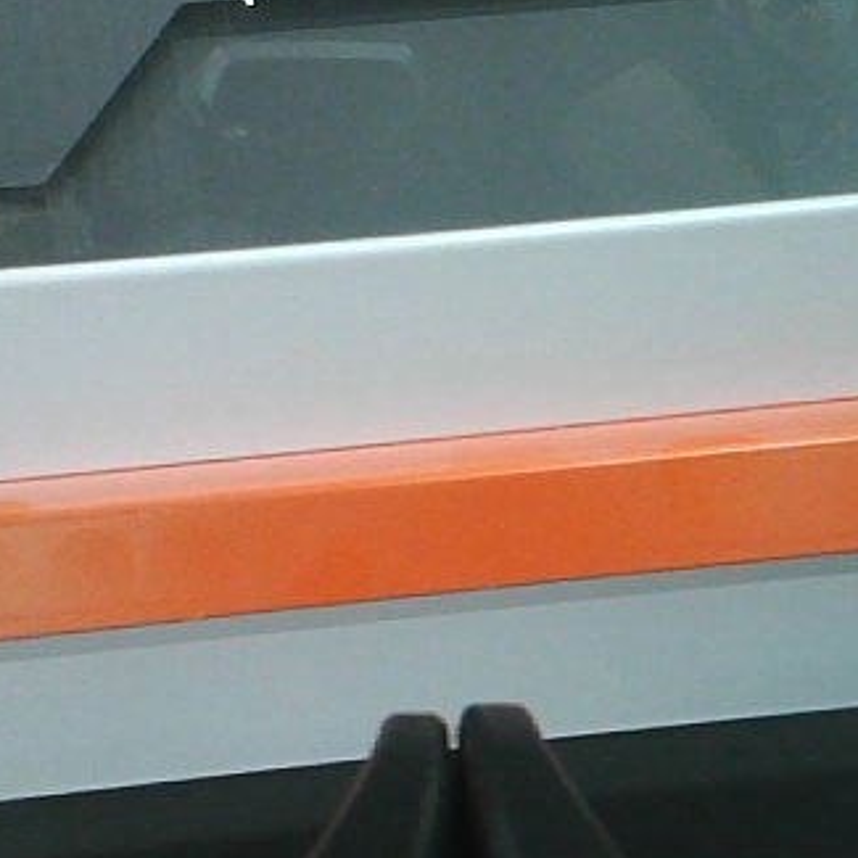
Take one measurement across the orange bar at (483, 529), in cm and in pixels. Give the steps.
Actual size ≈ 2.8 cm
Edges: (474, 438), (490, 587)
Apparent size = √((490 - 474)² + (587 - 438)²) = 150 px
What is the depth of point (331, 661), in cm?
25.3
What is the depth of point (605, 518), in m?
0.220
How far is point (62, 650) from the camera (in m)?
0.249
